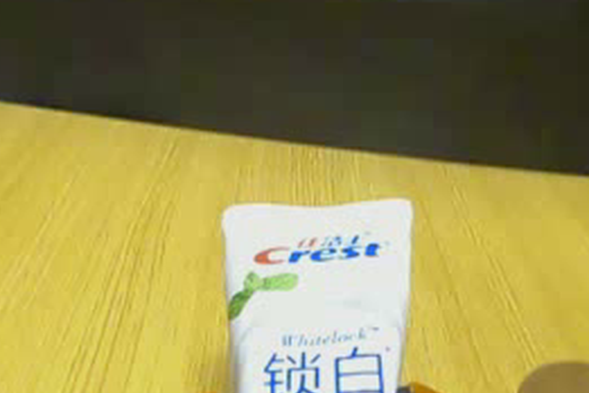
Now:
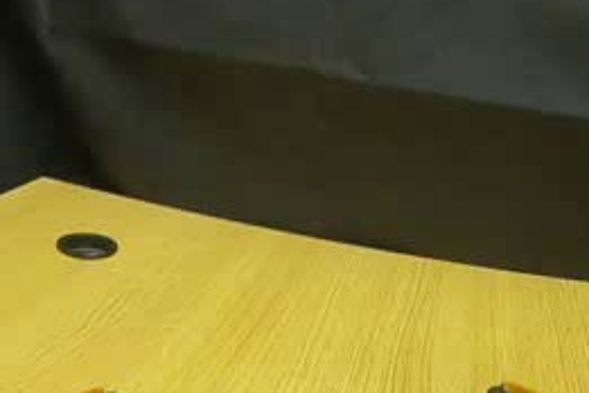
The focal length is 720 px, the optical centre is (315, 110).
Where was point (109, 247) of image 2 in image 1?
out of view
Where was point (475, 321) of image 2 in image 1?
[220, 191]
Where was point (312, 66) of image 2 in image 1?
out of view
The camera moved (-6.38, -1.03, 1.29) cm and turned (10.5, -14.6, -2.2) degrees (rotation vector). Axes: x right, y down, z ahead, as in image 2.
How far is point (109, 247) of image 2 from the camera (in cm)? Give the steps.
In image 1: out of view, so can't triangulate
Estimated depth ≈ 55.2 cm
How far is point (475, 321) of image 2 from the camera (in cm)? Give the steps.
In image 1: (220, 191)
Lens distortion: too large to triangulate
Estimated depth ≈ 50.1 cm
